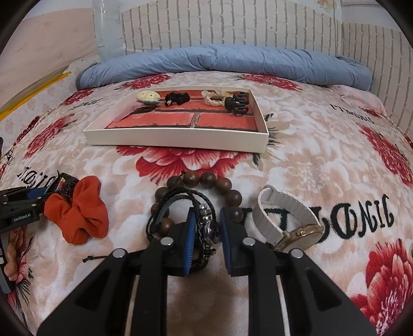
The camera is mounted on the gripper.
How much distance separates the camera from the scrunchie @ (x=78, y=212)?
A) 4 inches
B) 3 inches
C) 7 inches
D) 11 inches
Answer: A)
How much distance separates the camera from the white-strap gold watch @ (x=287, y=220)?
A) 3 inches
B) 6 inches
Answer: B)
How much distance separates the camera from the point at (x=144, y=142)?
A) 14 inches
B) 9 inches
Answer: B)
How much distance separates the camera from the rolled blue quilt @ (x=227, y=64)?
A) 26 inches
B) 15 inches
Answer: A)
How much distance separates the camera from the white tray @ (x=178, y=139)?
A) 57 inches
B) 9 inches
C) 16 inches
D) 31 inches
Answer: B)
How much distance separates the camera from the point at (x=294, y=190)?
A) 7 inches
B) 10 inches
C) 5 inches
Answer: A)
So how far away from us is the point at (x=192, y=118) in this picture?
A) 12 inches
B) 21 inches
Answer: A)
